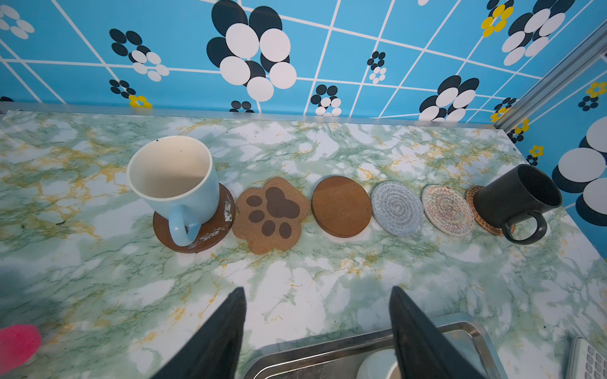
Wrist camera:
Horizontally speaking, is the light blue mug at (x=174, y=173) right of the tool tip?

no

If we only count the gripper's forward direction, how far is the black mug at (x=515, y=196) from the fingertips? Measure in millimeters.

253

gap between jaw tips and the paw coaster at (x=269, y=217)? Measure in millimeters.

267

How far sideways must you move the gripper to be aligned with the dark brown disc at (x=210, y=235)? Measure in millimeters. Use signs: + is left.

154

In order to align with the black mug at (x=515, y=196), should the arm translate left or right?

right

What is the remaining forward travel for the fingers to reach the dark brown disc at (x=210, y=235)? Measure in millimeters.

184

